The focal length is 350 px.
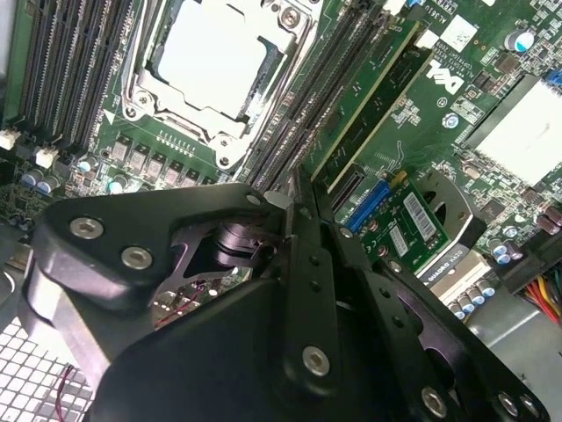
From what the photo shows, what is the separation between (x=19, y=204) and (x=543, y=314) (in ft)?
1.103

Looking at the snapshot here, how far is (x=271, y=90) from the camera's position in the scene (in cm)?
17.5

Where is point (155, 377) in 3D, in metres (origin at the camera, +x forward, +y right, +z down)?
(0.056, -0.020, 0.027)

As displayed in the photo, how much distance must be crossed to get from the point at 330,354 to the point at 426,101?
0.153 meters

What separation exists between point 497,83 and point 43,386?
0.460m

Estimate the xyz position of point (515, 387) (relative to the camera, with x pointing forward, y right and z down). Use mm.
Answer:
(88, 60, 46)

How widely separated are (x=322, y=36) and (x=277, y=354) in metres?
0.147

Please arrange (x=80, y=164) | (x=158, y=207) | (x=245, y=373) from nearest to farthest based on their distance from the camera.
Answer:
(x=245, y=373) → (x=158, y=207) → (x=80, y=164)

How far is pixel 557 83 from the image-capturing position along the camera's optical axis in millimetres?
167

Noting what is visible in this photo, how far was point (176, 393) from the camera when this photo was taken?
5.5cm

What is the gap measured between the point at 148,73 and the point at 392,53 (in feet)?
0.376

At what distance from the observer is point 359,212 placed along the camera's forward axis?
20.9cm

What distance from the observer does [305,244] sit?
0.338 feet

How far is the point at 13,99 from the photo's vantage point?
0.184m

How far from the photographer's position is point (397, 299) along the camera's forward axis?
97 millimetres

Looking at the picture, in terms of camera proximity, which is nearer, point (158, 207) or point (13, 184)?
point (158, 207)

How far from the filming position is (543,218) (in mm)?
208

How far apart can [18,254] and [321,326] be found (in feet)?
0.724

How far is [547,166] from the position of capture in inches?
7.16

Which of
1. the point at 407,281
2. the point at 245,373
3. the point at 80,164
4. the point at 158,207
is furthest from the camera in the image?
the point at 80,164

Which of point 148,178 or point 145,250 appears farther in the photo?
point 148,178

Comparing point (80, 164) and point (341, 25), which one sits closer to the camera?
point (341, 25)

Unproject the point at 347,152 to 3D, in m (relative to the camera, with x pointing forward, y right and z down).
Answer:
(0.172, 0.033, -0.027)
